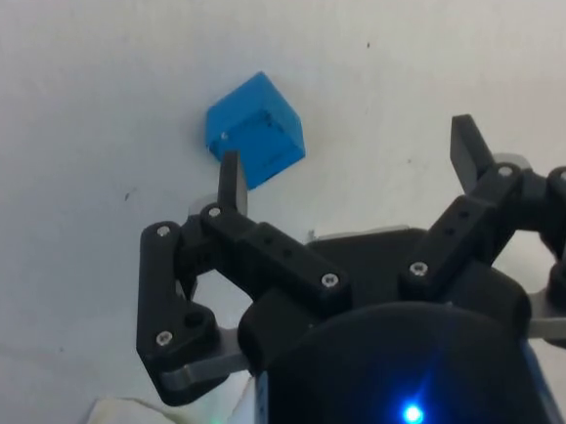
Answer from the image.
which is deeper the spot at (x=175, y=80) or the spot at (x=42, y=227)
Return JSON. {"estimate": "spot at (x=42, y=227)"}
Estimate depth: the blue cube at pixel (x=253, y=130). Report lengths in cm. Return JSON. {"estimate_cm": 39.2}
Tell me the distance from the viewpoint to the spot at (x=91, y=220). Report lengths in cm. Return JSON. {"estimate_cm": 49.5}
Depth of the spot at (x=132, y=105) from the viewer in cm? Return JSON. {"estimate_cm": 43.1}
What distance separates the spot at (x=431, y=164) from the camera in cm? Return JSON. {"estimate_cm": 48.0}
